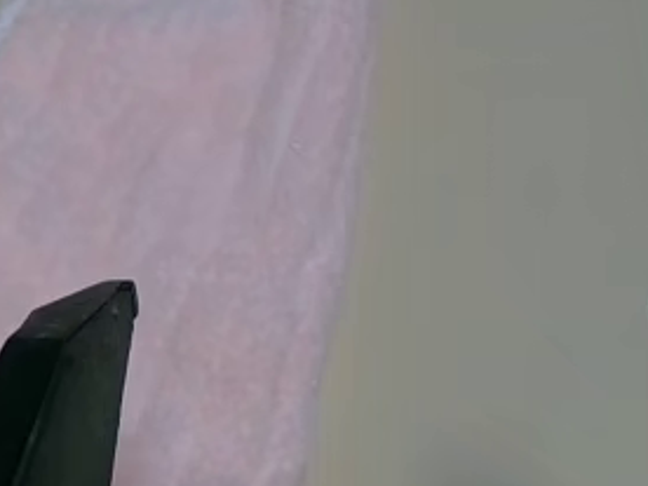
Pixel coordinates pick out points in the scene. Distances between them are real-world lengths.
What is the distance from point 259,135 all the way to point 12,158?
0.07m

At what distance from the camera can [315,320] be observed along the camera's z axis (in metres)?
0.21

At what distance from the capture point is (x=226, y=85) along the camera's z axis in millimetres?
257

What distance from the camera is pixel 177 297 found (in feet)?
0.69

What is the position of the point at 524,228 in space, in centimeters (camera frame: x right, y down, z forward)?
(5.2, -0.3, 24.1)

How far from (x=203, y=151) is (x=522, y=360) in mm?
97

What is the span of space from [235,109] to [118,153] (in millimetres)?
34

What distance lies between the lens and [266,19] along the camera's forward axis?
0.27 meters

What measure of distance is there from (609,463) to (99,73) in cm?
17.1

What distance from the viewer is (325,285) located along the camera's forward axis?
217mm

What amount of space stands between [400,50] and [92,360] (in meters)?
0.20

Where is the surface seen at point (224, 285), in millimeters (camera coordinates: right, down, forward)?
(-23, 10, 213)

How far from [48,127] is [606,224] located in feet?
0.49

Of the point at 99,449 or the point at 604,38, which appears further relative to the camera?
the point at 604,38

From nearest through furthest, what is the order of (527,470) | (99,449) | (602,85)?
1. (99,449)
2. (527,470)
3. (602,85)

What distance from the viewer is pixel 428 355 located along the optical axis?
218 millimetres

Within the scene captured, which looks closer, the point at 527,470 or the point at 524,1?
the point at 527,470

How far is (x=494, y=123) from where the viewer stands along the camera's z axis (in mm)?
265

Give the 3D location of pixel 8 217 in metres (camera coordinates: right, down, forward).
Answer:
(-0.078, -0.006, 0.228)

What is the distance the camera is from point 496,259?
23.5cm

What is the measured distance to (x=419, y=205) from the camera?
0.25m

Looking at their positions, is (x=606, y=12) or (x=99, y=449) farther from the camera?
(x=606, y=12)

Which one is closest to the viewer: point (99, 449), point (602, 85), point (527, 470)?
point (99, 449)
